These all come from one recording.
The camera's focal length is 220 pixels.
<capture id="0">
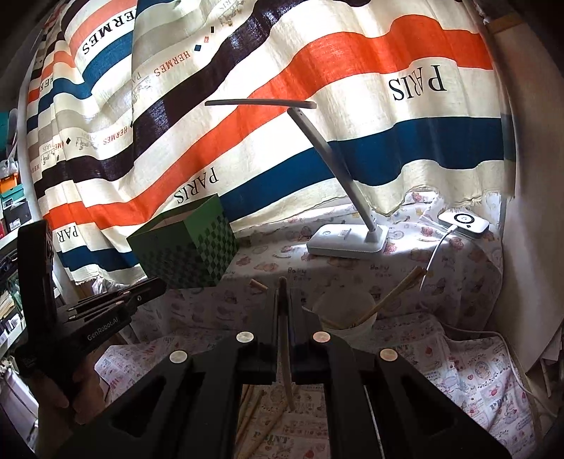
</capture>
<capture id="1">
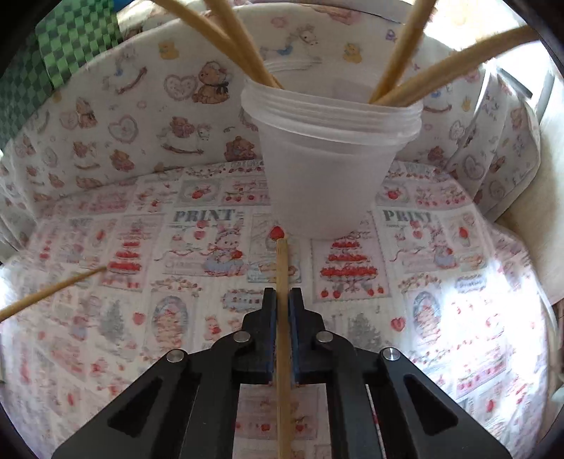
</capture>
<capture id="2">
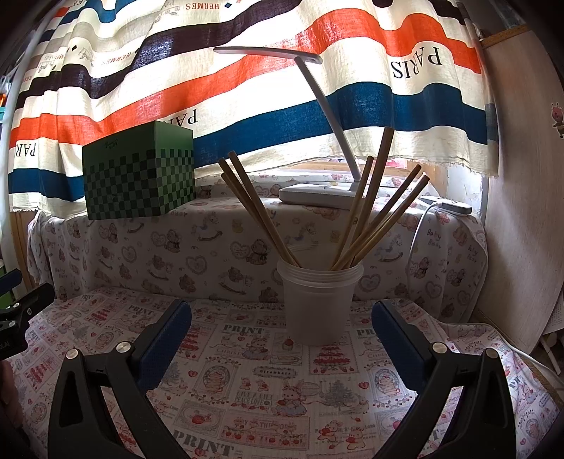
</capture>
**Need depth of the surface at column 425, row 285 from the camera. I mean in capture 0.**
31.0 centimeters

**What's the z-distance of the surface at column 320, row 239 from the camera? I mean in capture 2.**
29.0 centimeters

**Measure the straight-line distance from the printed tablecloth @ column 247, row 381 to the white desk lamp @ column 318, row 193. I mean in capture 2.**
24.3 centimeters

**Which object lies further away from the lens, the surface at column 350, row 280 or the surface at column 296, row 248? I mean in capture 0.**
The surface at column 296, row 248

